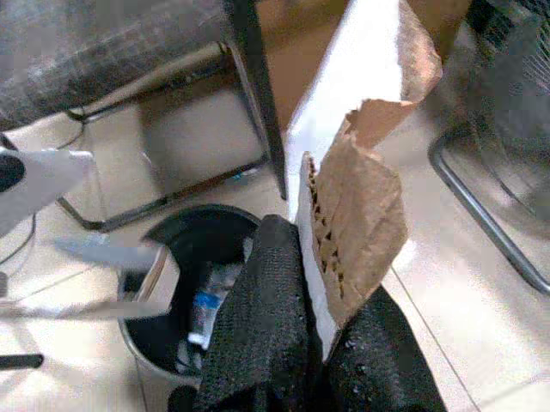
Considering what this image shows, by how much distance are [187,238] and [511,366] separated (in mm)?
634

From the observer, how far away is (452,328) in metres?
0.667

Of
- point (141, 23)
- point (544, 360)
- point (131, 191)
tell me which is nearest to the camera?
point (141, 23)

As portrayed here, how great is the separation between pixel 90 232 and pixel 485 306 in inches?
35.11

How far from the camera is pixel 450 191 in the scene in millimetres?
781

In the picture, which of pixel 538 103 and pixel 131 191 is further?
pixel 131 191

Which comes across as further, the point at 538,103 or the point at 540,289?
the point at 540,289

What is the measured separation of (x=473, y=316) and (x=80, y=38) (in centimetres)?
83.2

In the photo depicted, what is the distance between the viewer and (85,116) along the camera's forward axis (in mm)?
1004

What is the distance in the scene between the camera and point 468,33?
37.76 inches

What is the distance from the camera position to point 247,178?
85.6 centimetres

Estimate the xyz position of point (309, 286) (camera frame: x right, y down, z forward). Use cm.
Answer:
(0.7, 1.6, 6.5)

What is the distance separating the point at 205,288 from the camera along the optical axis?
680mm

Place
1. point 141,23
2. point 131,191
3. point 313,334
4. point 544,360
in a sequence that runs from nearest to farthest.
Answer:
point 313,334, point 141,23, point 544,360, point 131,191

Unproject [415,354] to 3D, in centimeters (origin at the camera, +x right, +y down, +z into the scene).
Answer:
(2.5, 2.7, 6.0)

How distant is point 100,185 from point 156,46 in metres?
0.520

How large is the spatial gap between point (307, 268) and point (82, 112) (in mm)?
1135

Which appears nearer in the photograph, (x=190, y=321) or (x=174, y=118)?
(x=190, y=321)

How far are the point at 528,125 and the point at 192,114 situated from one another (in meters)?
0.762

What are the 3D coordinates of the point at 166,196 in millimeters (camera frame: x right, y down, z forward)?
(-265, -6, 854)

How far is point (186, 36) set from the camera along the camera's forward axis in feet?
1.670

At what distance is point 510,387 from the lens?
617 mm

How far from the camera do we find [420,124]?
0.865 m
